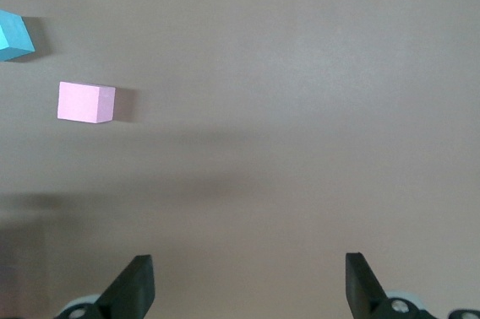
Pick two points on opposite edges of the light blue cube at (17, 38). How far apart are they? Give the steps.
Physical size ~ 6.7 cm
Opposite edges: (17, 15), (17, 56)
Apparent size = 56 - 15 = 41 px
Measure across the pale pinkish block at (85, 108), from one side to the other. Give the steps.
Physical size ~ 5.9 cm
Opposite edges: (84, 122), (87, 85)
Apparent size = sqrt((87 - 84)**2 + (122 - 85)**2) = 37 px
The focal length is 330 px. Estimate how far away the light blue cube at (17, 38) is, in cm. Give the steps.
Depth = focal length * physical size / apparent size = 330 * 6.7 / 41 = 53.9 cm
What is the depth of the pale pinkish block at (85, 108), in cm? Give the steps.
Depth = focal length * physical size / apparent size = 330 * 5.9 / 37 = 52.6 cm
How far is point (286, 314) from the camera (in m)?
0.63
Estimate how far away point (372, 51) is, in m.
0.57
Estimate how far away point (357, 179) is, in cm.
60.0
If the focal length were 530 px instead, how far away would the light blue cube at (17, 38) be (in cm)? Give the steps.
Depth = focal length * physical size / apparent size = 530 * 6.7 / 41 = 86.6 cm
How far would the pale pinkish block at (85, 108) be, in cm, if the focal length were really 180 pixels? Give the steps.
Depth = focal length * physical size / apparent size = 180 * 5.9 / 37 = 28.7 cm
